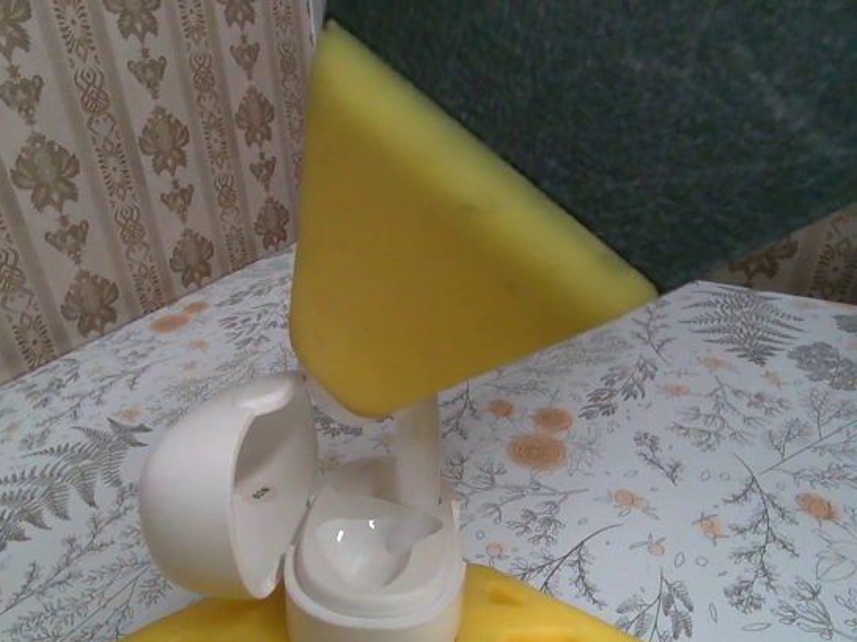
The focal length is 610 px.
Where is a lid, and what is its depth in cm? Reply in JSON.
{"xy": [230, 479], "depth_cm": 6.1}
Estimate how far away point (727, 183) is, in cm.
4.4
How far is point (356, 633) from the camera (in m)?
0.061
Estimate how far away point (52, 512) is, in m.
0.407
